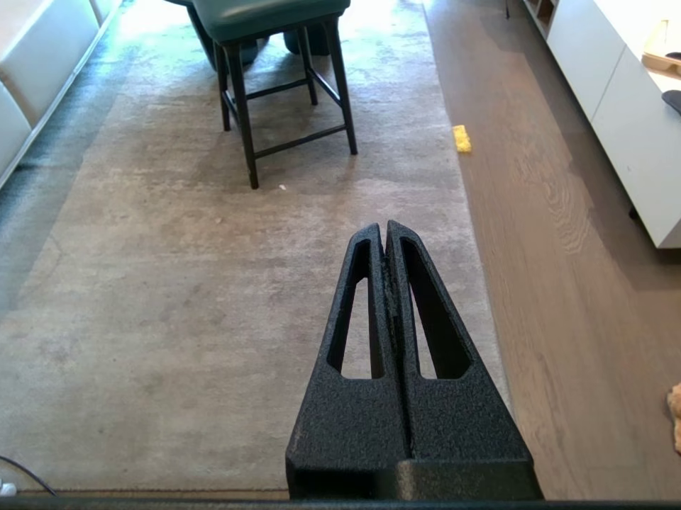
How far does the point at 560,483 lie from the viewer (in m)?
1.02

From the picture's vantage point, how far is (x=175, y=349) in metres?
1.27

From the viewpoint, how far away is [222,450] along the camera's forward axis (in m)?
1.10

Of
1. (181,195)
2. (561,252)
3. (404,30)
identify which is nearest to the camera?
(561,252)

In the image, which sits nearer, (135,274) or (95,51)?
(135,274)

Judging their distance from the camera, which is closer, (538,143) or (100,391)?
(100,391)

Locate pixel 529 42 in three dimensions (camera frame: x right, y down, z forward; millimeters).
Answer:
(917, -1030, 2209)

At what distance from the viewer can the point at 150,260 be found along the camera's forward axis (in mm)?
1468

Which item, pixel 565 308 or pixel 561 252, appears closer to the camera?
pixel 565 308

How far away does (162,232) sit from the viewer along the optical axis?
5.066ft

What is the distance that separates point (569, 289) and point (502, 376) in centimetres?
39.6

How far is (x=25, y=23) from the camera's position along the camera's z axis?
1662 millimetres

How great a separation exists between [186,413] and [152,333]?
0.892 feet

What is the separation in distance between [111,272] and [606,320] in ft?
4.90

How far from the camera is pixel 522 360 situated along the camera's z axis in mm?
1209

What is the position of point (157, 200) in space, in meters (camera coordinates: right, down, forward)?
(-0.654, -0.192, 1.637)

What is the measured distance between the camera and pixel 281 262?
1.44 meters

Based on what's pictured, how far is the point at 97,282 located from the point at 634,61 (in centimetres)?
178.1

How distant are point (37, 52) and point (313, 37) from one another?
3.520 feet

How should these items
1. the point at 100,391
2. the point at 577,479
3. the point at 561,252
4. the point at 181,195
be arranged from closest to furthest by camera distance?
the point at 577,479, the point at 100,391, the point at 561,252, the point at 181,195

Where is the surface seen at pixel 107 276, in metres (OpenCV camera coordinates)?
(-0.735, 0.070, 1.436)

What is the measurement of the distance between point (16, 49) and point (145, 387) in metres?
1.29

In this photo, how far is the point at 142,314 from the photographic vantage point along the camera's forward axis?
4.410 feet
